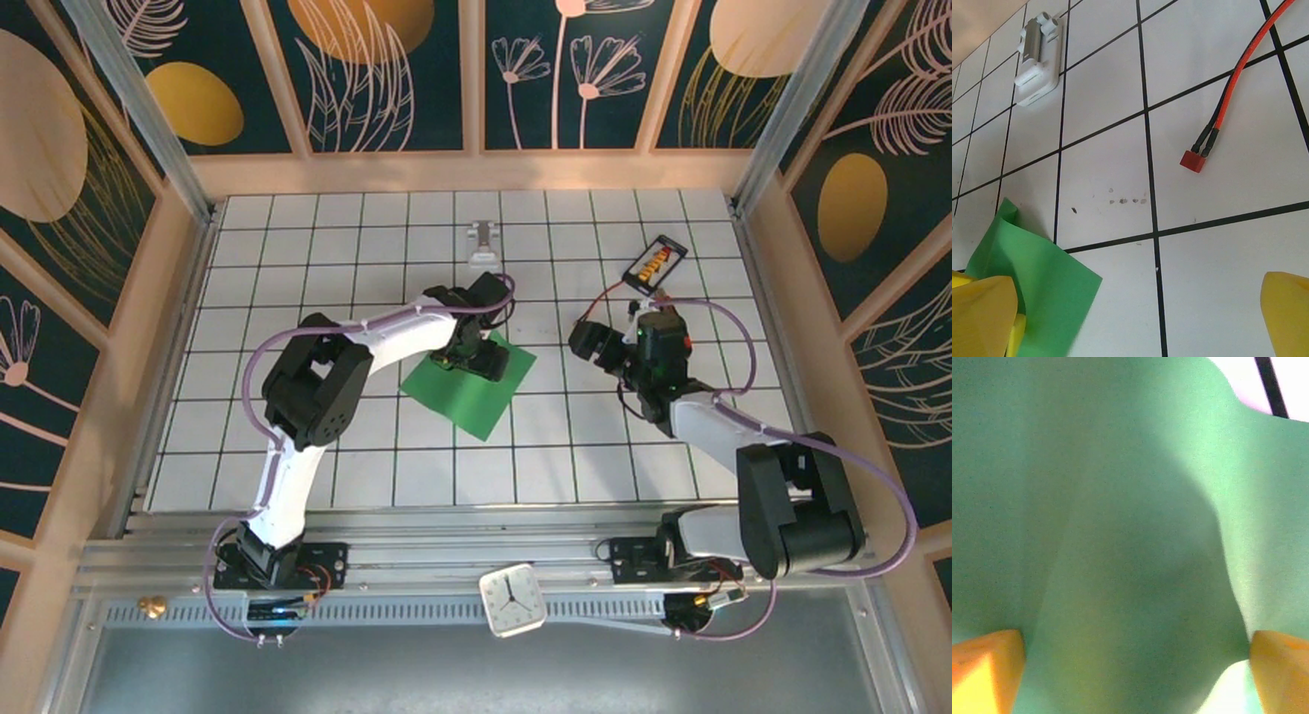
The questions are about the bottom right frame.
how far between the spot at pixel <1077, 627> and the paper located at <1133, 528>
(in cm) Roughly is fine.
Around 4cm
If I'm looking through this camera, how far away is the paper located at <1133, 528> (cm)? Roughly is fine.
Around 9cm
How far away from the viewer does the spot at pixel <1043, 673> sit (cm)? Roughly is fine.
Around 10cm
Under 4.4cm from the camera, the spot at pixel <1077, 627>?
No
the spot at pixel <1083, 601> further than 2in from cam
Yes
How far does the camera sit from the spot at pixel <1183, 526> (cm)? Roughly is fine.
Around 9cm
